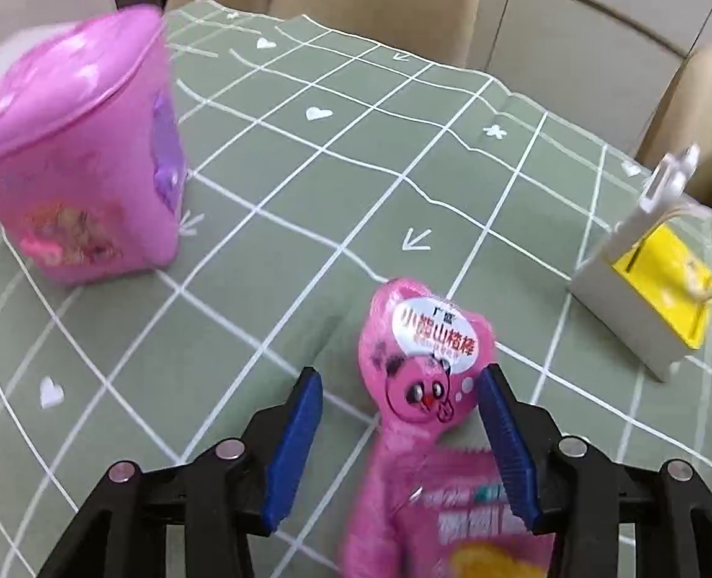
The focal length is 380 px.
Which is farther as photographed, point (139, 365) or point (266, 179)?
point (266, 179)

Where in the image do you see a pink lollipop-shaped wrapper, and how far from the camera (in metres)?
[422,380], 0.107 metres

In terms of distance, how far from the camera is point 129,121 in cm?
9.8

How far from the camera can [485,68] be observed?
778mm

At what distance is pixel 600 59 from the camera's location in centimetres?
59.7

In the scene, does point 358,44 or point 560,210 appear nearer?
point 560,210

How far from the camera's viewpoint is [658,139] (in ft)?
0.73

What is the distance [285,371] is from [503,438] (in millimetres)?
76

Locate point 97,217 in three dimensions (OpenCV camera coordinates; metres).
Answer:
(-0.090, -0.024, 0.108)

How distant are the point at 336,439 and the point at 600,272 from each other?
0.12 m

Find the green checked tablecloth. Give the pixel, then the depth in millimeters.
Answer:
(340, 149), 186 millimeters

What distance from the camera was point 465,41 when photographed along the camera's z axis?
55.8cm

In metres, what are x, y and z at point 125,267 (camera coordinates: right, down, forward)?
(-0.097, -0.008, 0.138)

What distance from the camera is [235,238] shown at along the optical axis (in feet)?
0.51

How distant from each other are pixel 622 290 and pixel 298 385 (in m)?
0.13

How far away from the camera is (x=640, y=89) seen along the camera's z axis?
0.59 metres

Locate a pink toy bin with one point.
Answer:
[79, 162]

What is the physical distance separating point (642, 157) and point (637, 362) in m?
0.22

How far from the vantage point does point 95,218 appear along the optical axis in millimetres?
108

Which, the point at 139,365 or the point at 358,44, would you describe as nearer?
the point at 139,365
